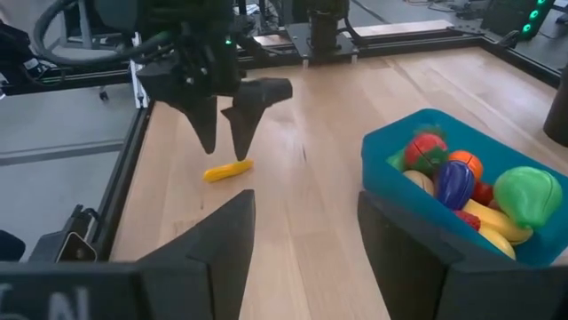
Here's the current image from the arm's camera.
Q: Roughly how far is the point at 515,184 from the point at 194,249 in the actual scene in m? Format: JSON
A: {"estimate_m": 0.322}
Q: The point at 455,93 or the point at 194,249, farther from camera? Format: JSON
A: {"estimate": "point at 455,93"}
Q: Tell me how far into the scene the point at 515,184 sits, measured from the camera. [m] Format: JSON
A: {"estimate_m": 0.275}
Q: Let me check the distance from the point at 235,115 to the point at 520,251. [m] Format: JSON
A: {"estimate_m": 0.322}
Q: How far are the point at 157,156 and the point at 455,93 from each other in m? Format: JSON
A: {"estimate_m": 0.526}
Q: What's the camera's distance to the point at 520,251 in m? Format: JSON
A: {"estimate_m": 0.284}
